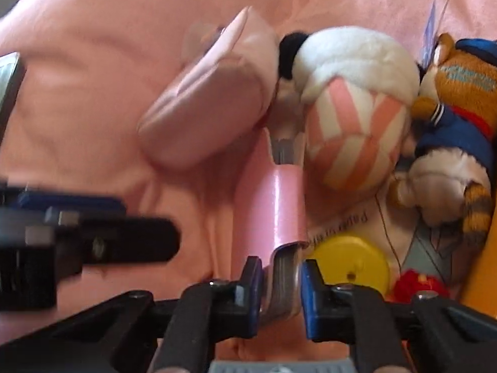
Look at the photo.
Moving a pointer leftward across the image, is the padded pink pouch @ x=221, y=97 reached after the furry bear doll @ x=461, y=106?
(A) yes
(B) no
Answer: A
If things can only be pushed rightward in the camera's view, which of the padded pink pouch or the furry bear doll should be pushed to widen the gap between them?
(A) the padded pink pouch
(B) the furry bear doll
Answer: B
